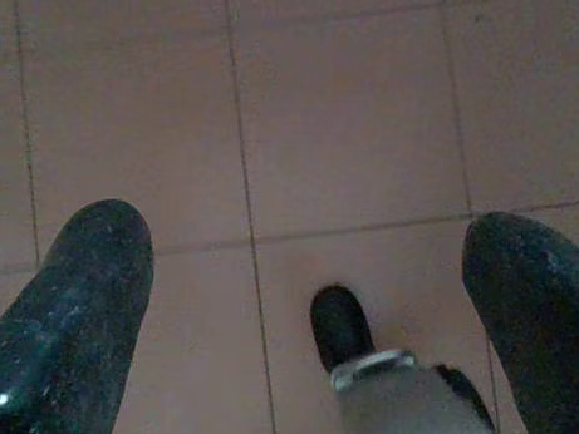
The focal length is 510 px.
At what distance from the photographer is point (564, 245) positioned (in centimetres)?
8.1

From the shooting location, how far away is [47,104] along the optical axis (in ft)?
2.285

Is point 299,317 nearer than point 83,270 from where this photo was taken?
No

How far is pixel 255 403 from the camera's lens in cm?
67.9

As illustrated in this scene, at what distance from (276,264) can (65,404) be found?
62.6 centimetres

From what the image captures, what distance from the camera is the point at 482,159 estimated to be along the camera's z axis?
68.4 centimetres

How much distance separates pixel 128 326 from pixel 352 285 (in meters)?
0.613

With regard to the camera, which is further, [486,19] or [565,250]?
[486,19]

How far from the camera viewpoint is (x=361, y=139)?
686mm

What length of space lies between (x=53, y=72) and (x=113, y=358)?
2.380 ft

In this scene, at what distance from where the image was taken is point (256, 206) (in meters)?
0.687

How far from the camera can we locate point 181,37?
0.697m

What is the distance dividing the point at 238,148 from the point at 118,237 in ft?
2.013

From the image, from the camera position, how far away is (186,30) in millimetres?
698

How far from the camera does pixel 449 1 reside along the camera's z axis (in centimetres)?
69.2

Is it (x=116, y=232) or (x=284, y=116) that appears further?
(x=284, y=116)

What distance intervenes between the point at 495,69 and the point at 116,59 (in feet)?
1.703

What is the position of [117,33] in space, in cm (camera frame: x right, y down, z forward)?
(-23.9, -25.6, 69.9)

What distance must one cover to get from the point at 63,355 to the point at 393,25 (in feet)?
2.334

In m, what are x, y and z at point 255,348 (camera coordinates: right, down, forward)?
(-0.046, 0.176, 0.680)

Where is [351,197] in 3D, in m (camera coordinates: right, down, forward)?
(0.083, -0.027, 0.686)
